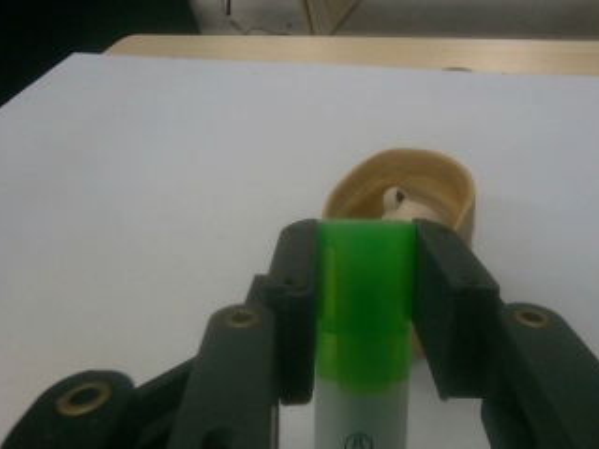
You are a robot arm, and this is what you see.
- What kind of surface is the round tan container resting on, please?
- A white tabletop.
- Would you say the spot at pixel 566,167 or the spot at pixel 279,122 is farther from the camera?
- The spot at pixel 279,122
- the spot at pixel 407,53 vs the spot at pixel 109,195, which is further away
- The spot at pixel 407,53
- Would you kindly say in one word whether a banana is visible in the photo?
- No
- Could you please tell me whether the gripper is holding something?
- Yes, it is.
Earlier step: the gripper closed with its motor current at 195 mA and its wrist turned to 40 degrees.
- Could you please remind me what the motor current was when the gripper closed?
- The motor current was 195 mA when the gripper closed.
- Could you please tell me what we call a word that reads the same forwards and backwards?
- A palindrome.
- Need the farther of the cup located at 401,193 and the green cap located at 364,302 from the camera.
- The cup
